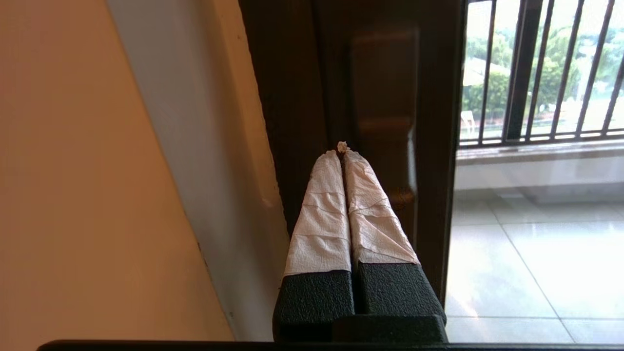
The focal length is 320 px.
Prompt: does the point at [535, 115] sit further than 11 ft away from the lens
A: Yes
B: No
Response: B: No

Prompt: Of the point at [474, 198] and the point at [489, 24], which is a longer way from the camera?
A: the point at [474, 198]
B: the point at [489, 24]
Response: A: the point at [474, 198]

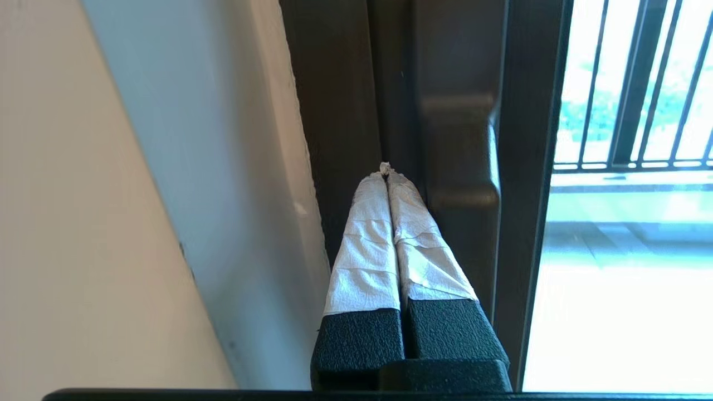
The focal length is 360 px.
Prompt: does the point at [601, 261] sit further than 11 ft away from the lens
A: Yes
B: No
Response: B: No

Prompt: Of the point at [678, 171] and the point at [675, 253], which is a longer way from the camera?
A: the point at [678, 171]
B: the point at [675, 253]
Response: A: the point at [678, 171]

